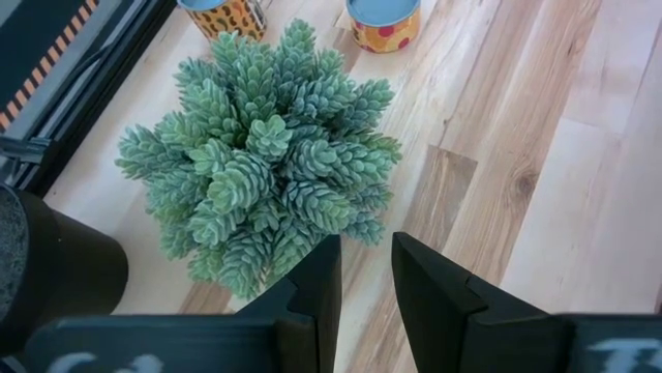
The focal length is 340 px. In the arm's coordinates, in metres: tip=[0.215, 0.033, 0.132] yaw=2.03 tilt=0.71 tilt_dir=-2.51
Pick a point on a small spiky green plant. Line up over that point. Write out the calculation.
Small spiky green plant: pixel (263, 165)
Where the gripper would land: (378, 283)
Error right in the picture ≈ -0.044 m
Error up in the picture ≈ 0.042 m
Picture right, in the arm's axes = (cos(yaw), sin(yaw)) = (cos(2.03), sin(2.03)) = (-0.443, 0.896)
Picture up, in the arm's axes = (-sin(yaw), cos(yaw)) = (-0.896, -0.443)
Move = error right × picture right + error up × picture up = -0.044 × (-0.443, 0.896) + 0.042 × (-0.896, -0.443) = (-0.018, -0.058) m
Goal = tip + move = (0.215, 0.033) + (-0.018, -0.058) = (0.197, -0.025) m
Distance to move = √((-0.018)² + (-0.058)²) = 0.061 m
Lined up before the move (within 0.02 m)? 0.061 ≥ 0.02, so no
